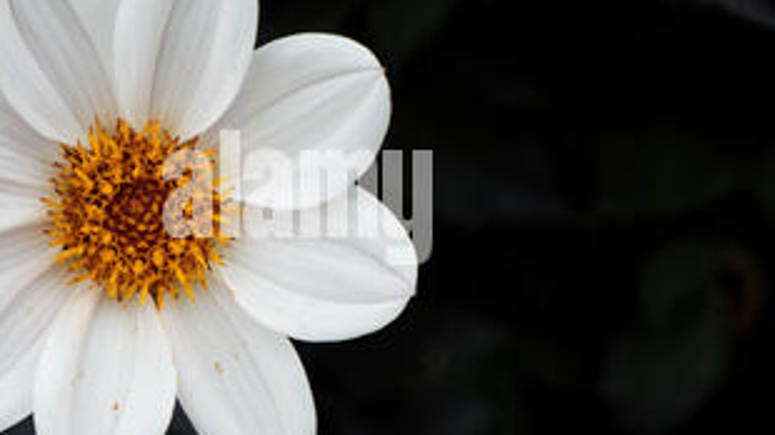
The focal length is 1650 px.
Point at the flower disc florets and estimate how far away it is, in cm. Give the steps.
Pixel: (138, 211)
Opposite edges: (58, 161), (221, 263)
Apparent size = √((221 − 58)² + (263 − 161)²) = 192 px
Actual size ≈ 3.0 cm
Distance from the camera = focal length × actual size ÷ apparent size = 1650 × 3.0 ÷ 192 = 25.8 cm
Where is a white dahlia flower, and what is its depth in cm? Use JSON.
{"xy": [133, 216], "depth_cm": 25.5}
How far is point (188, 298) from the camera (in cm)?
25.9
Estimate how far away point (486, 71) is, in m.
0.326
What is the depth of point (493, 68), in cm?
32.7
